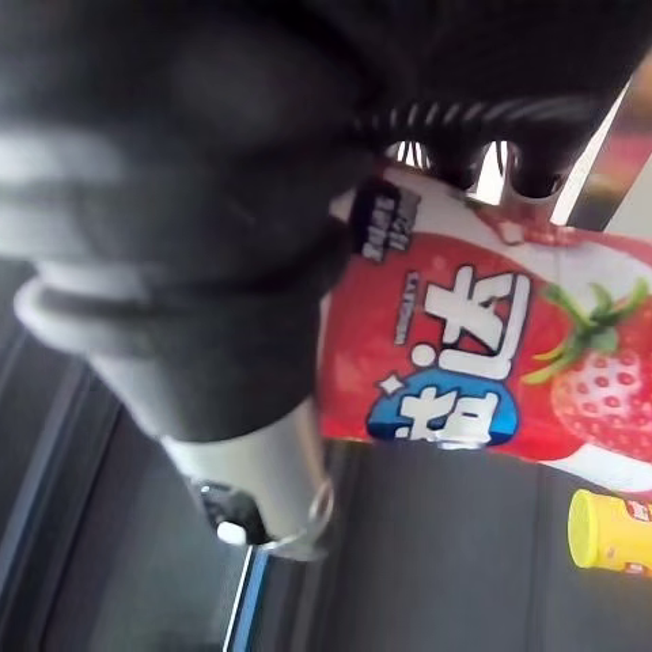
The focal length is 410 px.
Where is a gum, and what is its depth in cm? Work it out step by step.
Pixel: (542, 366)
Endpoints: (523, 460), (568, 228)
Apparent size = √((568 − 523)² + (460 − 228)²) = 236 px
Physical size ≈ 5.3 cm
Depth = focal length × physical size ÷ apparent size = 410 × 5.3 ÷ 236 = 9.2 cm
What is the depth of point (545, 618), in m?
0.544
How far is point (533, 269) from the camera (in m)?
0.084
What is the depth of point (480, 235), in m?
0.084
